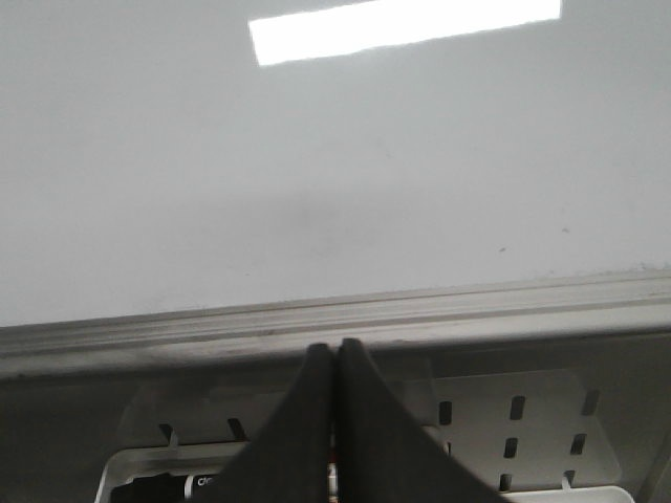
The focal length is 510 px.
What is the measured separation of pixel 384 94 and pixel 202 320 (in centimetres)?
10.9

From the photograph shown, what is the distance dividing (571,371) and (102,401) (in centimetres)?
19.4

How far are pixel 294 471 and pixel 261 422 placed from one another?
0.206 metres

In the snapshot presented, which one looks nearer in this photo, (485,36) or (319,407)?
(319,407)

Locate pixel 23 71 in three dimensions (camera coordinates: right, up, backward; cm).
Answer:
(-12.3, 6.5, -20.1)

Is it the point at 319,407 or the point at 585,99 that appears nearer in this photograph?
the point at 319,407

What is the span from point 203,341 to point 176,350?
11mm

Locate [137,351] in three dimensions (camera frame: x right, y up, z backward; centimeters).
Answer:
(-7.6, -4.2, -19.5)

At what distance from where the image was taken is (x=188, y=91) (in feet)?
0.647

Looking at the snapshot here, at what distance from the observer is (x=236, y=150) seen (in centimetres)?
19.6

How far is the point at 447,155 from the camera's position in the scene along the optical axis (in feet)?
0.630

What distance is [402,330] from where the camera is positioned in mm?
180

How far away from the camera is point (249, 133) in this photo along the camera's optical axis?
19.6cm

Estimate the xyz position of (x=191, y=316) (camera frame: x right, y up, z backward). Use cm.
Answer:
(-5.6, -2.9, -19.4)

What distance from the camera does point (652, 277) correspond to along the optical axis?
0.184m

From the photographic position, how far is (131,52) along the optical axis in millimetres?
199

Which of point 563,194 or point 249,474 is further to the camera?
point 563,194

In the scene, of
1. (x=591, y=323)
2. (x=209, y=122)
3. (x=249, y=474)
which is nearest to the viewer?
(x=249, y=474)

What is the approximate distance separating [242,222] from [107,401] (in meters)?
0.103

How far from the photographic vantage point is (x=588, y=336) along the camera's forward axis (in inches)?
6.87

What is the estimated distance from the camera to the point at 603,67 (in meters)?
0.189

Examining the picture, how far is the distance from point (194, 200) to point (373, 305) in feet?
0.259

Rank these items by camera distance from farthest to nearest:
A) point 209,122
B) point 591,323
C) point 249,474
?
point 209,122 > point 591,323 > point 249,474
